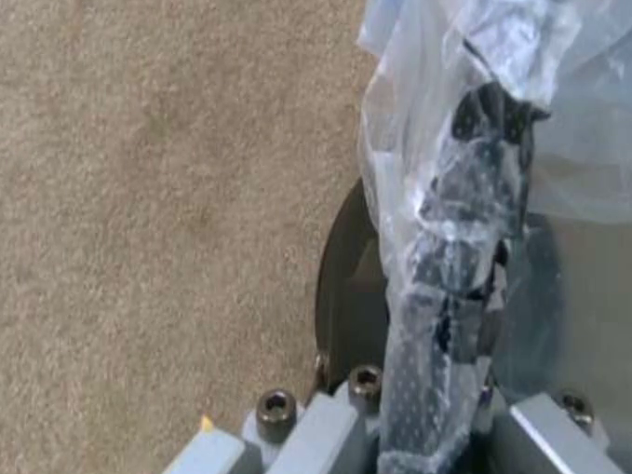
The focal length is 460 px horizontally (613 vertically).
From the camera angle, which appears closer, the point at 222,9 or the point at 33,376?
the point at 33,376

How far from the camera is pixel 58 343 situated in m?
0.33

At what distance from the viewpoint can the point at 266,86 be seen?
36.1 centimetres

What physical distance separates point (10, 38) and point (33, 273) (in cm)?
13.4

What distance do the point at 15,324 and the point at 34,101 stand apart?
123 mm

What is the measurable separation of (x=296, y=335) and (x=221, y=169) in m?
0.11

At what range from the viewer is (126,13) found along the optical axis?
364 mm

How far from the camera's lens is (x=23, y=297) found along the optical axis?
13.05 inches

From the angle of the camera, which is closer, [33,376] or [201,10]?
[33,376]

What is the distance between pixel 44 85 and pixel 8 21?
0.149 ft

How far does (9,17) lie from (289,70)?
0.21 m

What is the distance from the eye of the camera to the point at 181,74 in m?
0.36

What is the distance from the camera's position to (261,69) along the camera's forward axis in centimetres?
36.3

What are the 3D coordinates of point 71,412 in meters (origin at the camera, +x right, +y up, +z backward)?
(-0.169, -0.091, -0.322)

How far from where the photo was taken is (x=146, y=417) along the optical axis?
0.32 m

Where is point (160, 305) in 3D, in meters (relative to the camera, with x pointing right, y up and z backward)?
(-0.111, -0.038, -0.335)

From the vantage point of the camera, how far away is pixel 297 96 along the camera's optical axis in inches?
14.23

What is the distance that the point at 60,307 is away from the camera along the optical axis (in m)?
0.33

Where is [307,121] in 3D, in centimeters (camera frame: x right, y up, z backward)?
(-0.5, 6.7, -35.9)

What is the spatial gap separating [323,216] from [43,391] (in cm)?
21.7
